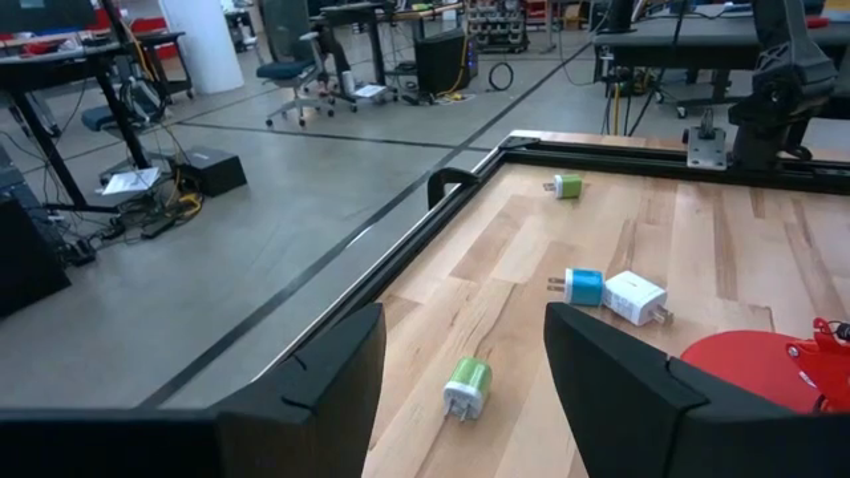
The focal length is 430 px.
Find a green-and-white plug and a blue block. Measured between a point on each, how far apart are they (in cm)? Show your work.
Green-and-white plug: pixel (468, 387), depth ~ 31.9 cm
Blue block: pixel (583, 287), depth ~ 41.5 cm
Difference in the image plane ~ 13.6 cm
Depth difference = 41.5 - 31.9 = 9.6 cm
Total distance = sqrt(difference in the image plane**2 + depth difference**2) = sqrt(13.6**2 + 9.6**2) = 16.6 cm
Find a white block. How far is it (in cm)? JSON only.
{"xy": [635, 298], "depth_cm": 38.8}
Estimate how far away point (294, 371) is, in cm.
6.8
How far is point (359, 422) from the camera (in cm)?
8.0
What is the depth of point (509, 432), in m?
0.317
